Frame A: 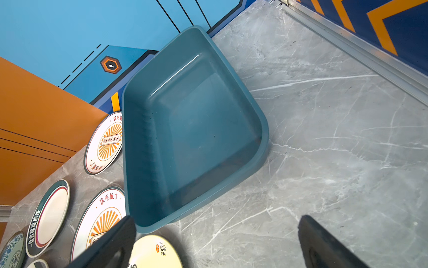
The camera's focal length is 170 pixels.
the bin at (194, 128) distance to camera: 13.7 inches
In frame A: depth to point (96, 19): 14.0 inches
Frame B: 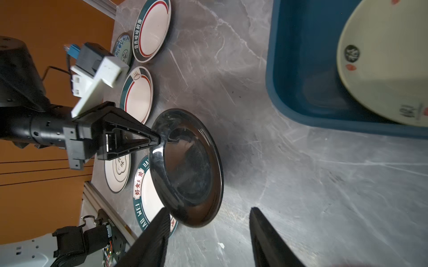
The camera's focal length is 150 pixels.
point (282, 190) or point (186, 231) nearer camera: point (282, 190)
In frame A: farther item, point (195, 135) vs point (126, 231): point (195, 135)
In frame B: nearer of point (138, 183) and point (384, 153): point (384, 153)
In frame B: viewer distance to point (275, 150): 8.6 inches
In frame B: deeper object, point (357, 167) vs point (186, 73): point (186, 73)
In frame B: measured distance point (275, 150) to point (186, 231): 9.2 inches
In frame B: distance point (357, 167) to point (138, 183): 17.0 inches
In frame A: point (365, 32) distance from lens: 11.6 inches
